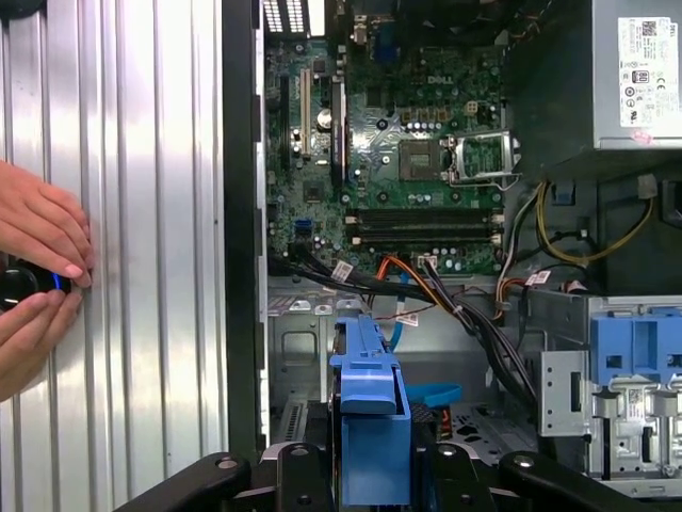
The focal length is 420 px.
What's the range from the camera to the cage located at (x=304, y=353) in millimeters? It's 450 millimetres away.
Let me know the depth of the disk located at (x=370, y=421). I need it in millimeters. It's roughly 129 millimetres from the lens.
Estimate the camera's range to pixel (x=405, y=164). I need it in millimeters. Estimated at 435 millimetres.
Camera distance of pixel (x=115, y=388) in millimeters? About 450 millimetres.
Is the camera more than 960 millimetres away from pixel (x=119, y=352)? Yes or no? No.
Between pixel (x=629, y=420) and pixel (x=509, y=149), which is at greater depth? Pixel (x=509, y=149) is the farther one.
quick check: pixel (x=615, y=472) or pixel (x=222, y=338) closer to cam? Pixel (x=615, y=472), by the look of it.
